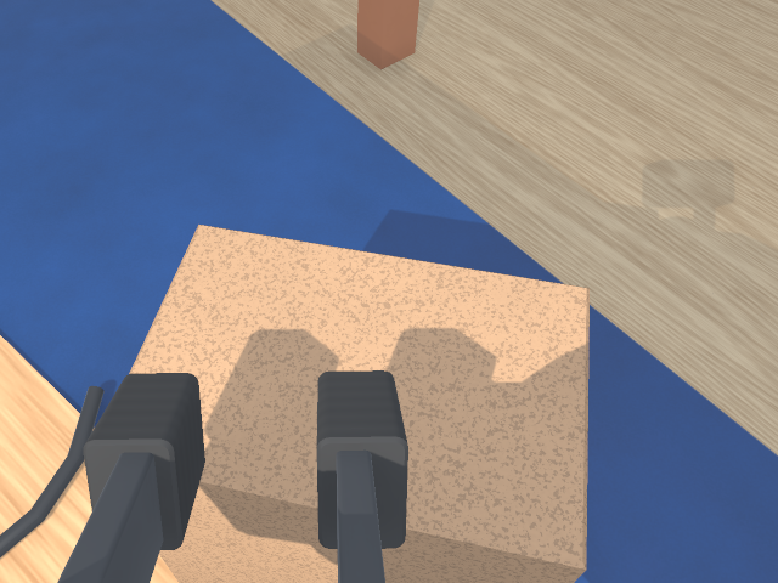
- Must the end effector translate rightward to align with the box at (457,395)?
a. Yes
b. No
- a
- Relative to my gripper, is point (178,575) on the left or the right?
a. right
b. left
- b
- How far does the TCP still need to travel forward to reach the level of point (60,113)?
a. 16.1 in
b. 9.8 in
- b
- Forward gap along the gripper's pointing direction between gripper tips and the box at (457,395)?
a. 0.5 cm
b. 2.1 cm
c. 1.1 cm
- b
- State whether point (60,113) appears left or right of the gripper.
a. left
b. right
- a
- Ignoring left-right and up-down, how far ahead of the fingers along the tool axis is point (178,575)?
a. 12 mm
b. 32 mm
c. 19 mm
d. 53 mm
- d
